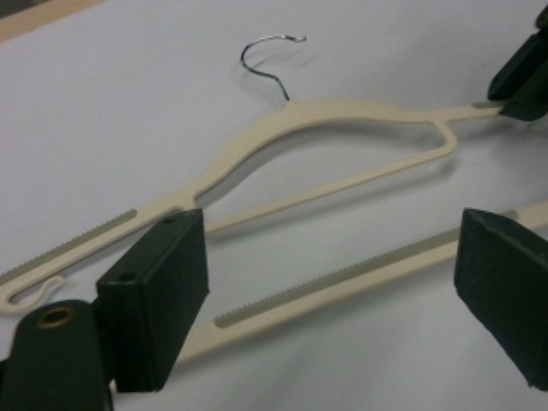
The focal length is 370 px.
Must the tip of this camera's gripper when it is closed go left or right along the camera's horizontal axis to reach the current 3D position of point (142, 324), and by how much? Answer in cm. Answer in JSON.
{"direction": "left", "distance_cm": 4.2}

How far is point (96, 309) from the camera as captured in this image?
70mm

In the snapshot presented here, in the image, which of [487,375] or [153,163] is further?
[153,163]

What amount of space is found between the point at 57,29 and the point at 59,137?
0.146m

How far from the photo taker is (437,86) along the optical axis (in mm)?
255

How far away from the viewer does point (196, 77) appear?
0.912ft

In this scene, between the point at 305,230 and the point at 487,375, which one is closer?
the point at 487,375

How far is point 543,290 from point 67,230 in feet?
0.687

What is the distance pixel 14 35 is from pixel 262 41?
242mm

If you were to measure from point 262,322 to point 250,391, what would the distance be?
0.028 meters

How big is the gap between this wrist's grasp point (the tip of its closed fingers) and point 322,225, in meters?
0.081

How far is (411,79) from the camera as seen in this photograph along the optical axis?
262mm

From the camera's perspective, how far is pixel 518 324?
7.3 centimetres

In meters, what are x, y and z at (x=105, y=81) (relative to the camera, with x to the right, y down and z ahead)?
(-0.123, -0.091, 0.283)

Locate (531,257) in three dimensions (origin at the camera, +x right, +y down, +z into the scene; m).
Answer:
(0.051, 0.010, 0.070)

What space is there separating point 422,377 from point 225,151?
160 mm

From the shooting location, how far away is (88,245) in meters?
0.196

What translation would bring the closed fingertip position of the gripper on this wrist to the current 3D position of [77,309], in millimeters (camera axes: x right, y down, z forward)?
(-53, 11, -44)

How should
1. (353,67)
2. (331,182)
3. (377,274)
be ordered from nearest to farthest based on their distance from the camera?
(377,274) < (331,182) < (353,67)

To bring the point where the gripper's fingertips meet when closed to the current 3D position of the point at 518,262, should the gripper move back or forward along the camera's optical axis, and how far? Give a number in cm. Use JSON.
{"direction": "back", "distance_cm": 3.9}

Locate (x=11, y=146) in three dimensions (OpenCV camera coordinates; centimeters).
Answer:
(-16.4, -3.7, 24.6)

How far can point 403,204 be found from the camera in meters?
0.196

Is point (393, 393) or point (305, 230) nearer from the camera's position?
point (393, 393)

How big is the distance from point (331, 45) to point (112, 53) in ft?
0.573

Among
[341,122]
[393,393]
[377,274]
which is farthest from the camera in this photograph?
[341,122]

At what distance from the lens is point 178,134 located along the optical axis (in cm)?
24.2

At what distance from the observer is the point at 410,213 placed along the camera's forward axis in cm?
19.3
